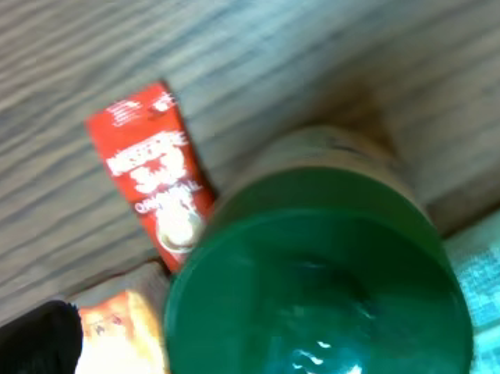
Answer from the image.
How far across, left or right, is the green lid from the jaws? Approximately 0.4 cm right.
